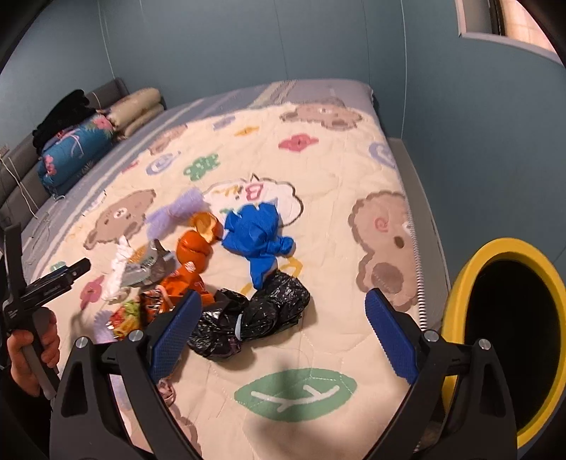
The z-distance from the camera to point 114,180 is 57.4 centimeters.
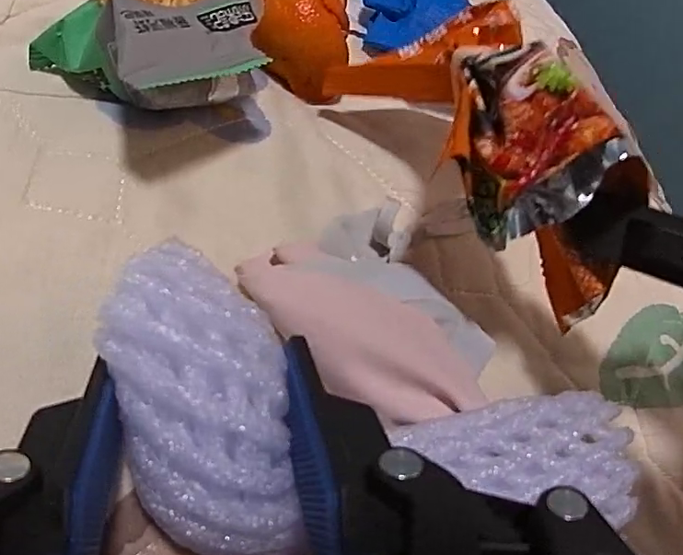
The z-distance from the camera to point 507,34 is 19.6 centimeters.
